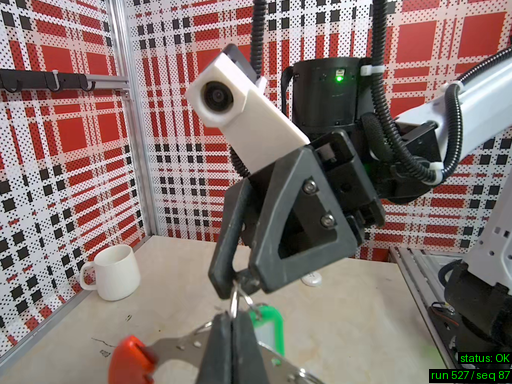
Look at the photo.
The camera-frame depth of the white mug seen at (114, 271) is 555 millimetres.
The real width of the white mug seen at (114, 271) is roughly 142 millimetres.
